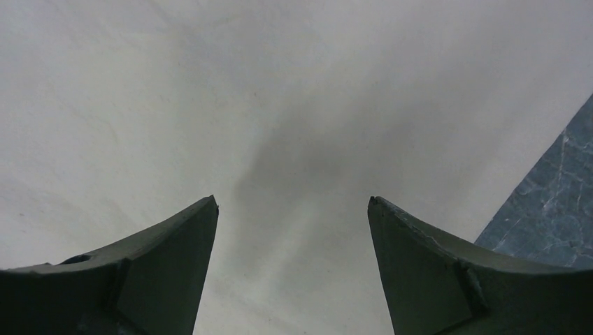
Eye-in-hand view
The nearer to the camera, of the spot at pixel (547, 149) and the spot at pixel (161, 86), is the spot at pixel (161, 86).
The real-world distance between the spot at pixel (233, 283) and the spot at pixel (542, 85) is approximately 22.5 cm.
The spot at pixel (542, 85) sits 18.2 cm from the camera.
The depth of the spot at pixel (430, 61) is 17.5 cm.
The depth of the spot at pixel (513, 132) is 18.5 cm.
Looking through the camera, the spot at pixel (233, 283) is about 18.9 cm away.
